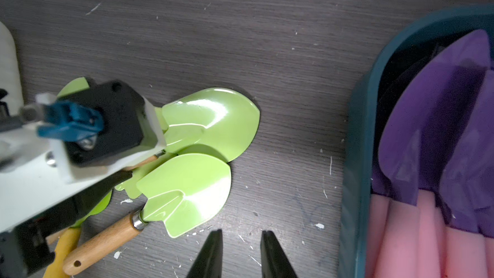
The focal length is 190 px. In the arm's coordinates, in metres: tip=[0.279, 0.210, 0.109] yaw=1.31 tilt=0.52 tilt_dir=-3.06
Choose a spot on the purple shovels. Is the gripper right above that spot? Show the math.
Purple shovels: pixel (439, 122)
Where the gripper would land: (264, 188)
Offset right in the image ≈ 0.124 m
Offset up in the image ≈ 0.059 m
Image right, in the arm's axes = (cos(yaw), sin(yaw)) = (cos(1.31), sin(1.31)) = (0.258, 0.966)
Image up, in the arm's axes = (-sin(yaw), cos(yaw)) = (-0.966, 0.258)
Move = offset right · image right + offset up · image up = 0.124 · (0.258, 0.966) + 0.059 · (-0.966, 0.258) = (-0.025, 0.135) m
New position = tip + move = (0.279, 0.210) + (-0.025, 0.135) = (0.254, 0.345) m
Length of the move = √((-0.025)² + 0.135²) = 0.137 m
Lined up (within 0.02 m)? 0.137 ≥ 0.02, so no
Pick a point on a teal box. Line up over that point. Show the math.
Teal box: pixel (361, 181)
Where the gripper would land: (264, 188)
Offset right in the image ≈ 0.066 m
Offset up in the image ≈ 0.024 m
Image right, in the arm's axes = (cos(yaw), sin(yaw)) = (cos(1.31), sin(1.31)) = (0.258, 0.966)
Image up, in the arm's axes = (-sin(yaw), cos(yaw)) = (-0.966, 0.258)
Move = offset right · image right + offset up · image up = 0.066 · (0.258, 0.966) + 0.024 · (-0.966, 0.258) = (-0.006, 0.070) m
New position = tip + move = (0.279, 0.210) + (-0.006, 0.070) = (0.273, 0.280) m
Length of the move = √((-0.006)² + 0.070²) = 0.070 m
Lined up already (within 0.02 m)? 0.070 ≥ 0.02, so no
